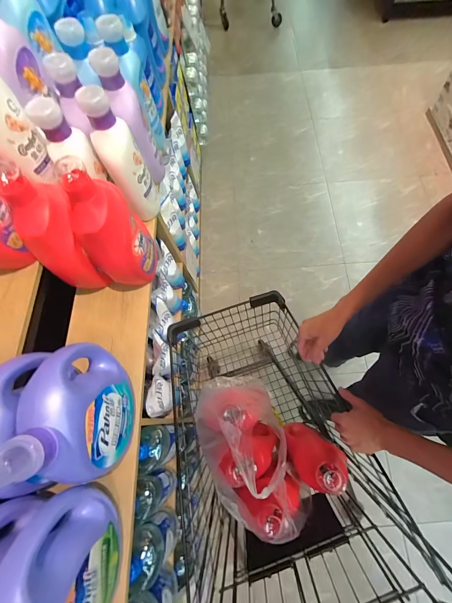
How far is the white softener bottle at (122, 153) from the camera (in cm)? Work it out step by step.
Endpoints: (85, 85), (152, 219)
Actual size ≈ 37.3 cm
Size in pixels = √((152 − 85)² + (219 − 85)²) = 150 px
Focal length ≈ 280 px
Depth = focal length × actual size ÷ size in pixels = 280 × 37.3 ÷ 150 = 69.6 cm
